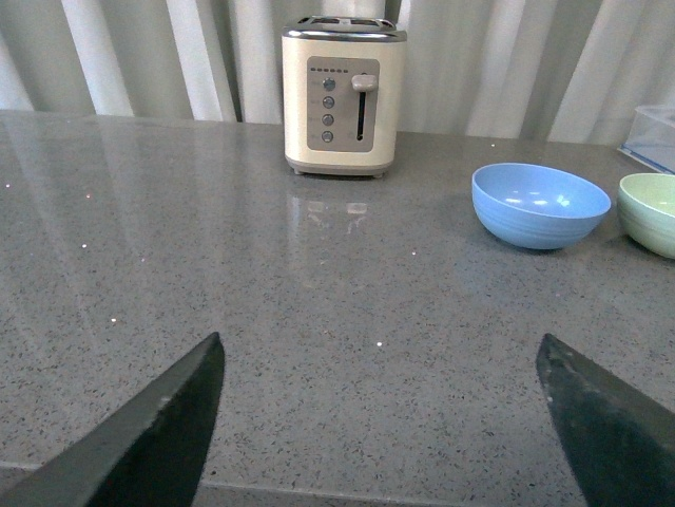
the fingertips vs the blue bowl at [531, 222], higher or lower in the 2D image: Lower.
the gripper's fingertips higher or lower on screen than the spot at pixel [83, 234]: Lower.
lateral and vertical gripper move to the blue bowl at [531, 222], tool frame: Right: 17 centimetres; down: 9 centimetres.
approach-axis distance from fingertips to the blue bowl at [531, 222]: 27 centimetres.
